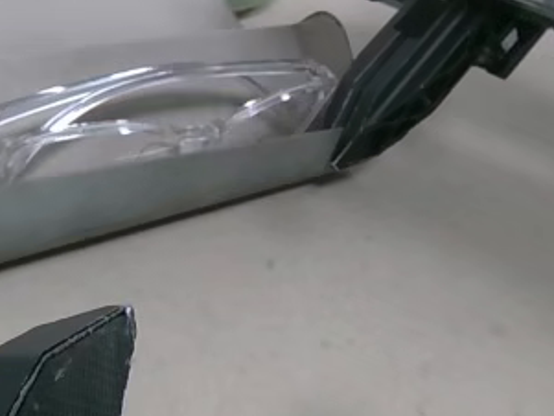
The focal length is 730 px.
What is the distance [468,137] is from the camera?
283mm

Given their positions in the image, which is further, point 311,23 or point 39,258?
point 311,23

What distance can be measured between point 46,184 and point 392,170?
0.399ft

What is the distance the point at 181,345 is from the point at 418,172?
0.387 feet

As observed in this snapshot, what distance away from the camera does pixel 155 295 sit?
0.182m

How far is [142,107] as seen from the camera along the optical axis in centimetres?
23.3

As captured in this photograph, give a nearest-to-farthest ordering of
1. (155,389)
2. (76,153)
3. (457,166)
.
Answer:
(155,389) < (76,153) < (457,166)

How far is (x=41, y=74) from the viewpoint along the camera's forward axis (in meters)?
0.223

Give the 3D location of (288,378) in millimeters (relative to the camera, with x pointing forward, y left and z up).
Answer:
(169, -3, -41)

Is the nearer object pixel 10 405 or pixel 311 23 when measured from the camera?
pixel 10 405

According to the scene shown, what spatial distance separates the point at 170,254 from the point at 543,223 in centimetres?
13.3

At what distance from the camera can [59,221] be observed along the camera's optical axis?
0.177 m

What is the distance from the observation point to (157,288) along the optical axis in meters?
0.185

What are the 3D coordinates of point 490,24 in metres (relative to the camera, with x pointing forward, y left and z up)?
(0.252, -0.075, 0.064)

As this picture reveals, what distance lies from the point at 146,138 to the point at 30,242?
62mm

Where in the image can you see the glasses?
[146, 115]

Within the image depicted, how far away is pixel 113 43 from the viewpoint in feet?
0.840

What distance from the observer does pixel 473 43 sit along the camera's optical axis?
0.252 meters
